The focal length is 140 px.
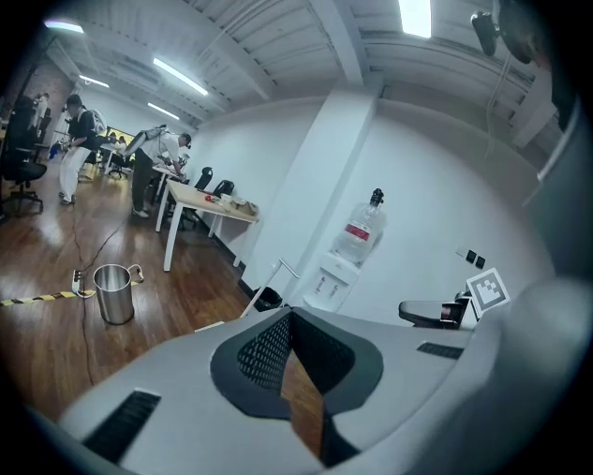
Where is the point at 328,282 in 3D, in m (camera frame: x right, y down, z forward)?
(0.239, 0.339, 1.026)

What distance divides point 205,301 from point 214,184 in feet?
7.702

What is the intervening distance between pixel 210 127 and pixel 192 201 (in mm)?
4130

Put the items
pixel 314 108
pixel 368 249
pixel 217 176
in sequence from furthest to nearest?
pixel 217 176, pixel 314 108, pixel 368 249

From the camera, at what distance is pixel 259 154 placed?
1.949 meters

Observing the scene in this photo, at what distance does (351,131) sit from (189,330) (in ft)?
6.801

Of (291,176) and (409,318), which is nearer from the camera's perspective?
(409,318)

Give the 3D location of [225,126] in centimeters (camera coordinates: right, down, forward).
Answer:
(-176.0, -278.5, 271.4)

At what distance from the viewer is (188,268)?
1298mm

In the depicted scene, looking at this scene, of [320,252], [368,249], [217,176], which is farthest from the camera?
[217,176]

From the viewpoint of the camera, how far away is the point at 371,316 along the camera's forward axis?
43.30 inches

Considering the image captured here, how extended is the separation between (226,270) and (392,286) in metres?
1.826

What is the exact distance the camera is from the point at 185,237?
5.949ft

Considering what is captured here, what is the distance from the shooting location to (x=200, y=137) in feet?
11.677

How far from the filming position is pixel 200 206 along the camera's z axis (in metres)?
1.117

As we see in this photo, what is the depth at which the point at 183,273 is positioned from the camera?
3.891 feet

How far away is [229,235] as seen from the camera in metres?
2.064

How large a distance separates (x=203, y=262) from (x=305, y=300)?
1.325 metres

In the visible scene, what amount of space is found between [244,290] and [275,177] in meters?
1.441

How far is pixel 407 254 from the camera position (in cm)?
101.8

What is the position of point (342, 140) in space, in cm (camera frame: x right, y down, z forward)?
(42.4, -88.4, 110.0)

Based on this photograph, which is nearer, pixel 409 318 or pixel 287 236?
pixel 409 318
